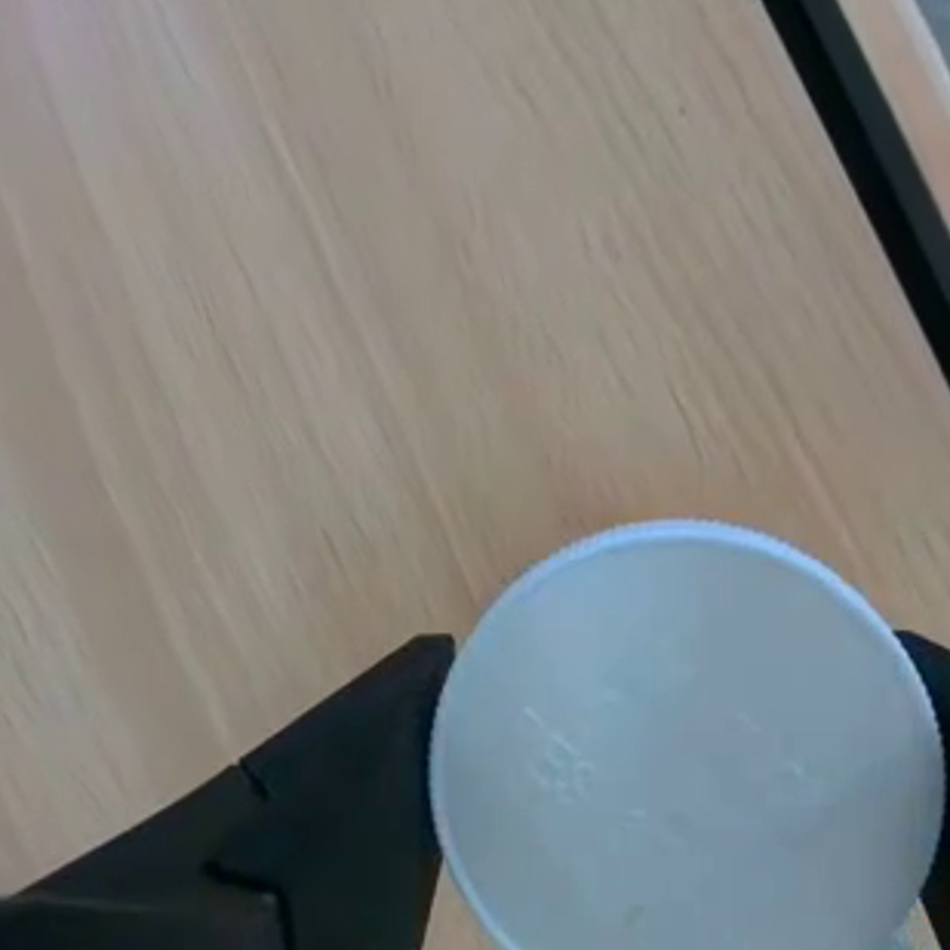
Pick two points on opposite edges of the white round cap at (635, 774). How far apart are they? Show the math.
Actual span ~ 4.3 cm
Edge pixels: (431, 774), (942, 774)
Span in the image = 942 - 431 = 511 px
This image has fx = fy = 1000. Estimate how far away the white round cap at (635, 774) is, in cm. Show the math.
Distance from the camera = focal length * actual span / span in the image = 1000 * 4.3 / 511 = 8.4 cm
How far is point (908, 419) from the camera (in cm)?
16.1
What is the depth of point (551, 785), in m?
0.085
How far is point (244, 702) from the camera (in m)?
0.162
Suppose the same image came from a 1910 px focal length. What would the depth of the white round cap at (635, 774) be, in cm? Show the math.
Distance from the camera = focal length * actual span / span in the image = 1910 * 4.3 / 511 = 16.1 cm
